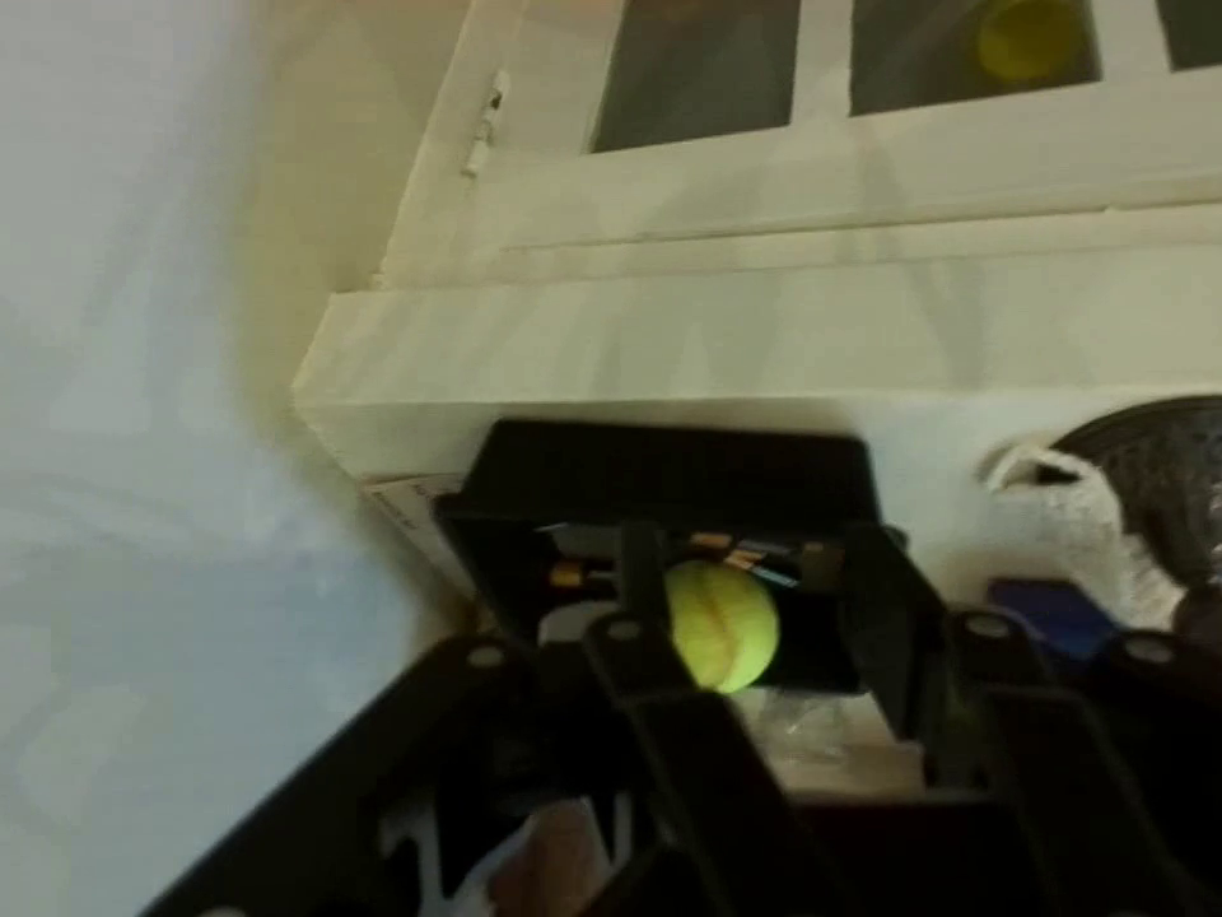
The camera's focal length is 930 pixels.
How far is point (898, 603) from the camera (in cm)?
14.1
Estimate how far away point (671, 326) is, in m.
0.362
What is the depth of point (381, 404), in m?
0.380
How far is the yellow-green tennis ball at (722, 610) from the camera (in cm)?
41.3
